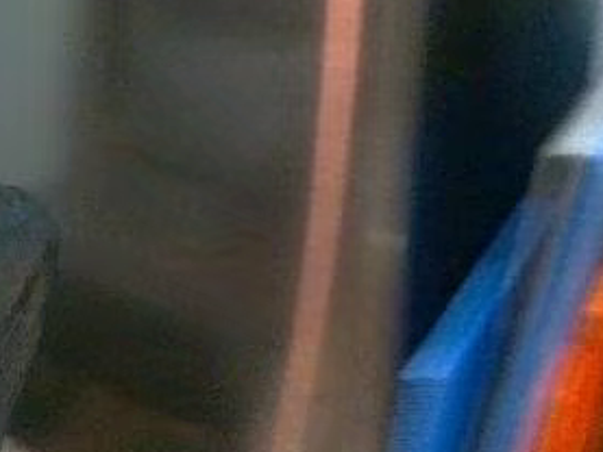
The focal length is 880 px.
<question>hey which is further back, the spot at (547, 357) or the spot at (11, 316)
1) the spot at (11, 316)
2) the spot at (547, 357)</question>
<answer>2)</answer>
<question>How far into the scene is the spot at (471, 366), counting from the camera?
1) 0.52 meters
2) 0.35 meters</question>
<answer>1)</answer>
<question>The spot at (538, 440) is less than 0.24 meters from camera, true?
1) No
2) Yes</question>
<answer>1)</answer>
